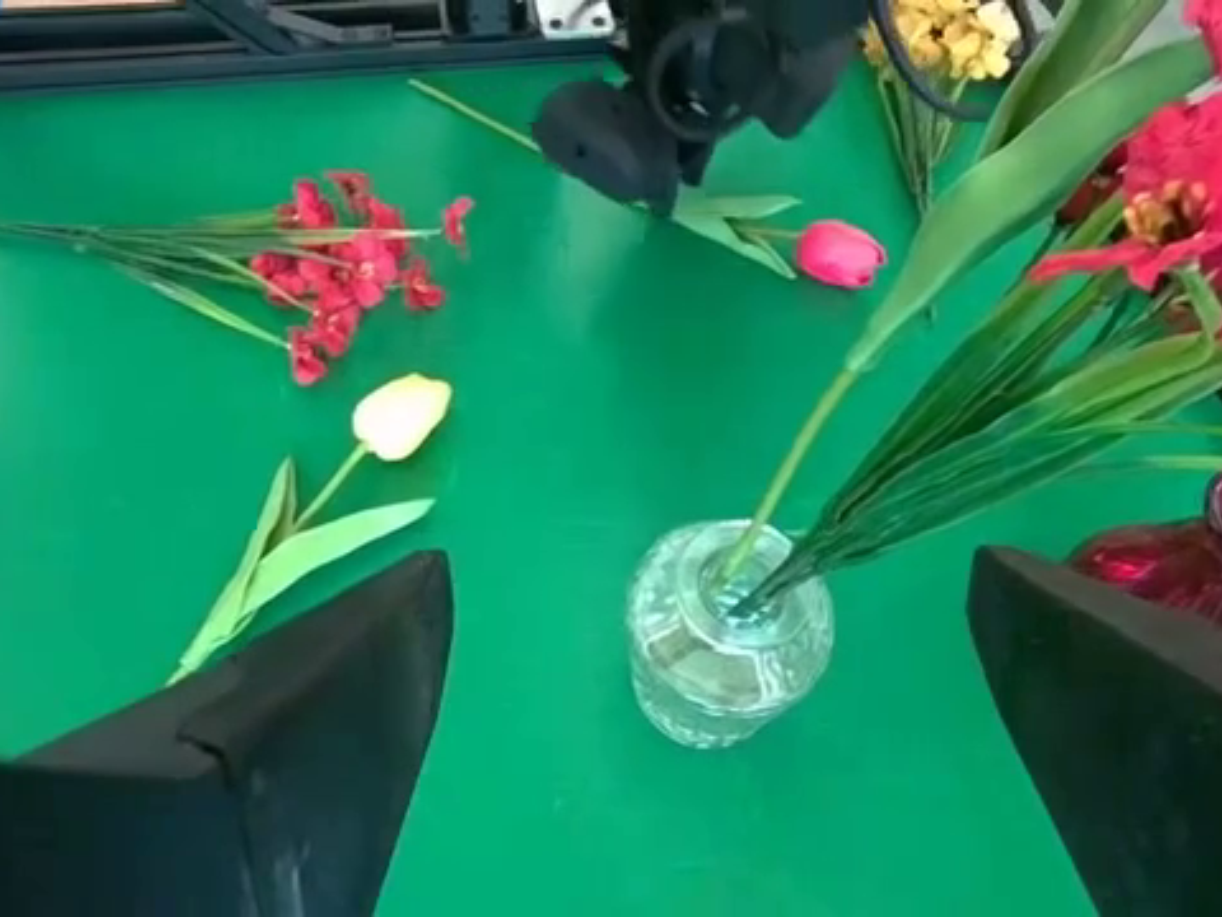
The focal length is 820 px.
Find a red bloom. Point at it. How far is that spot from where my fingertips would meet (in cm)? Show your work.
Where the fingertips would meet: at (698, 594), depth ≈ 10.9 cm
Red bloom: at (1210, 154), depth ≈ 11.7 cm
Forward = object depth - fingertip depth = 11.7 - 10.9 = 0.8 cm
Right of the fingertips ≈ 7.5 cm
Down from the fingertips ≈ -6.2 cm
Distance = sqrt(forward^2 + right^2 + down^2) = sqrt(0.8^2 + 7.5^2 + (-6.2)^2) = 9.8 cm
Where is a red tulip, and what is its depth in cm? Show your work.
Position in the image: (841, 253)
Edges: (803, 237), (874, 272)
Size in pixels = sqrt((874 - 803)^2 + (272 - 237)^2) = 79 px
True size ≈ 4.5 cm
Depth = focal length * true size / size in pixels = 820 * 4.5 / 79 = 46.7 cm
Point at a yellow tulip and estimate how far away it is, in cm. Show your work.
Position in the image: (400, 411)
Edges: (366, 448), (435, 379)
Size in pixels = sqrt((435 - 366)^2 + (448 - 379)^2) = 98 px
True size ≈ 4.7 cm
Depth = focal length * true size / size in pixels = 820 * 4.7 / 98 = 39.3 cm
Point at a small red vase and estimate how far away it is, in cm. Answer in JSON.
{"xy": [1187, 564], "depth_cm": 31.1}
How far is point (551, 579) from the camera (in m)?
0.377
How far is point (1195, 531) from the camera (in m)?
0.308
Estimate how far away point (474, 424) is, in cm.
42.3
